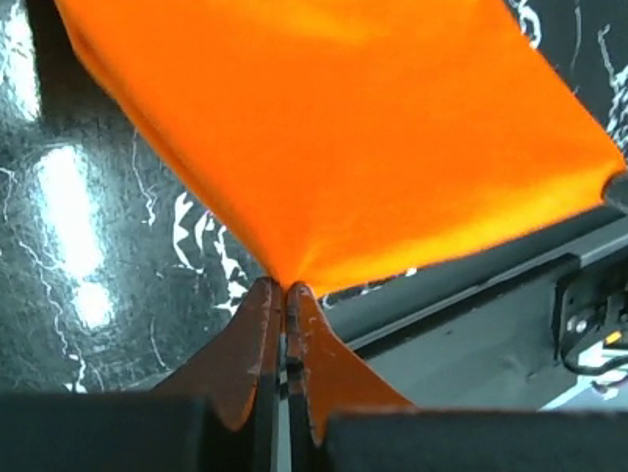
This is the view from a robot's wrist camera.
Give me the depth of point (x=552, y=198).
Around 25.9 cm.
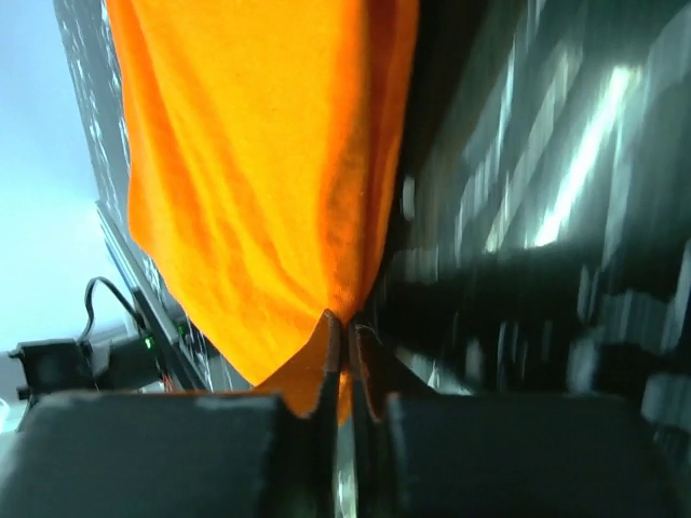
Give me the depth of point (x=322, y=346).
Around 10.6 cm.
